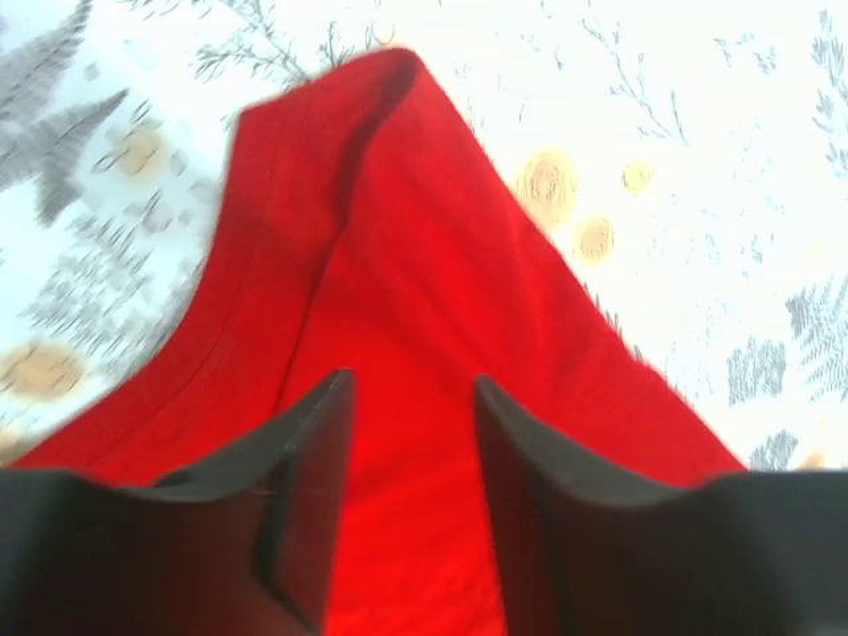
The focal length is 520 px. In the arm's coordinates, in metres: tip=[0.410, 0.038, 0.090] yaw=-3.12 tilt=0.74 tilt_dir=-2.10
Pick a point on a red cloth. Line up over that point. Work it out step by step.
Red cloth: pixel (375, 251)
Spot straight below the gripper: (338, 328)
Offset right in the image ≈ 0.015 m
Offset up in the image ≈ 0.031 m
Image right, in the arm's axes = (cos(yaw), sin(yaw)) = (cos(-3.12), sin(-3.12)) = (-1.000, -0.022)
Image up, in the arm's axes = (-sin(yaw), cos(yaw)) = (0.022, -1.000)
Move = offset right · image right + offset up · image up = 0.015 · (-1.000, -0.022) + 0.031 · (0.022, -1.000) = (-0.014, -0.031) m
New position = tip + move = (0.410, 0.038) + (-0.014, -0.031) = (0.396, 0.007) m
Distance to move = √((-0.014)² + (-0.031)²) = 0.034 m
Lined up to begin with (within 0.02 m)? 0.034 ≥ 0.02, so no
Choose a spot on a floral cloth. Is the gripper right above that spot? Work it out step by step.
Floral cloth: pixel (669, 139)
Spot straight below the gripper: (338, 328)
Offset right in the image ≈ 0.172 m
Offset up in the image ≈ 0.077 m
Image right, in the arm's axes = (cos(yaw), sin(yaw)) = (cos(-3.12), sin(-3.12)) = (-1.000, -0.022)
Image up, in the arm's axes = (-sin(yaw), cos(yaw)) = (0.022, -1.000)
Move = offset right · image right + offset up · image up = 0.172 · (-1.000, -0.022) + 0.077 · (0.022, -1.000) = (-0.170, -0.081) m
New position = tip + move = (0.410, 0.038) + (-0.170, -0.081) = (0.240, -0.043) m
Distance to move = √((-0.170)² + (-0.081)²) = 0.188 m
Lined up (within 0.02 m)? 0.188 ≥ 0.02, so no
